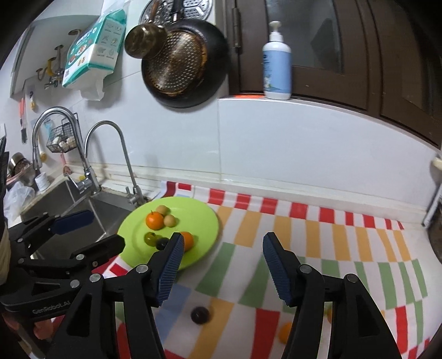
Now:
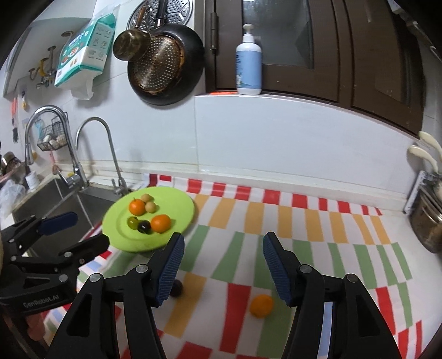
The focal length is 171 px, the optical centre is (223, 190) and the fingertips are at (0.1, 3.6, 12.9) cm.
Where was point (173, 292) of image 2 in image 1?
[198, 318]
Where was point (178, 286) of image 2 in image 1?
[204, 313]
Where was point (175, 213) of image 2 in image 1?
[196, 228]
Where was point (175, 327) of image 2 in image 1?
[200, 355]
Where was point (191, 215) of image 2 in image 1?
[216, 232]
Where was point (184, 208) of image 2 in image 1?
[207, 223]
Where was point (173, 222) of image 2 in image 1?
[195, 240]
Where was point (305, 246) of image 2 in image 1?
[333, 266]
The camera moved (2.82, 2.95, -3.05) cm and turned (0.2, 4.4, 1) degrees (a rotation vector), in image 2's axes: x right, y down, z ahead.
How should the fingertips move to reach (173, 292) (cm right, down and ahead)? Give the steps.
In image 1: (198, 318)
Lens distortion: too large to triangulate
Depth ≈ 20.5 cm
Right of the camera ≈ -7.3 cm
Down from the camera ≈ 14.7 cm
From the fingertips = (right, down, depth) − fingertips = (-7.3, 14.7, 20.5) − (0.1, 3.6, 12.9) = (-7.4, 11.1, 7.6) cm
Between the fingers? no
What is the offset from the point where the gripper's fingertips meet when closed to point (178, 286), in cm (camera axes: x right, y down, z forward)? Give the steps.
In image 1: (204, 313)
Lens distortion: too large to triangulate
Depth ≈ 21.2 cm
Right of the camera ≈ -6.5 cm
Down from the camera ≈ 13.9 cm
From the fingertips = (right, down, depth) − fingertips = (-6.5, 13.9, 21.2) − (0.1, 3.6, 12.9) = (-6.6, 10.3, 8.3) cm
Between the fingers? no
